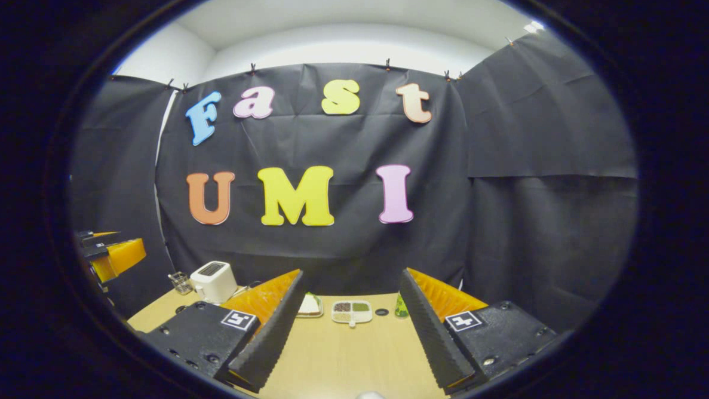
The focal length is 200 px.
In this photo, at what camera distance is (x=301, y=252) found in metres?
0.886

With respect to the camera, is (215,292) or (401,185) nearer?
(215,292)

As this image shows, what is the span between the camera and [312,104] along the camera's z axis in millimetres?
880

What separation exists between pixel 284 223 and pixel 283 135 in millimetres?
501

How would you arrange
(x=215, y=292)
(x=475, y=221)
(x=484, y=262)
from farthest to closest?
(x=475, y=221) → (x=484, y=262) → (x=215, y=292)

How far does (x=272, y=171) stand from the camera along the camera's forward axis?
2.871 feet

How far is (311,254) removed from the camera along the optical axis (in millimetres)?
892

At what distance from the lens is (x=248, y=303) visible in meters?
0.085

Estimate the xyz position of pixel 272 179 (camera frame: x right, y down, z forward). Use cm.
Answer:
(-40.2, -11.0, 87.4)

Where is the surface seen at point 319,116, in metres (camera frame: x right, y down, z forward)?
(-0.175, -0.482, 0.886)

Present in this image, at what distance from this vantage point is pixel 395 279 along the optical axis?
93.9 cm

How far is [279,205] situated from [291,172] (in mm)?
193

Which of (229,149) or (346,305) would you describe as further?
(229,149)

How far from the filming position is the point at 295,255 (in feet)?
2.893

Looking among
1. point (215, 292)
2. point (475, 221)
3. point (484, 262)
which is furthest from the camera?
point (475, 221)

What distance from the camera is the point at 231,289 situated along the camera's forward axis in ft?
2.255

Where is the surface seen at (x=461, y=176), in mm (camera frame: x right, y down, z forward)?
(591, -143, 940)

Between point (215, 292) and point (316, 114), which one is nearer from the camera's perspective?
point (215, 292)

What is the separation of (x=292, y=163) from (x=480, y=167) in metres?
0.970

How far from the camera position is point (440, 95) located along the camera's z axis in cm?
92.3

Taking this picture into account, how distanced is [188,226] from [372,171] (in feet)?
3.489

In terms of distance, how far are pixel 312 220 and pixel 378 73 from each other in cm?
101.7

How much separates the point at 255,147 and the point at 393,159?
2.299ft
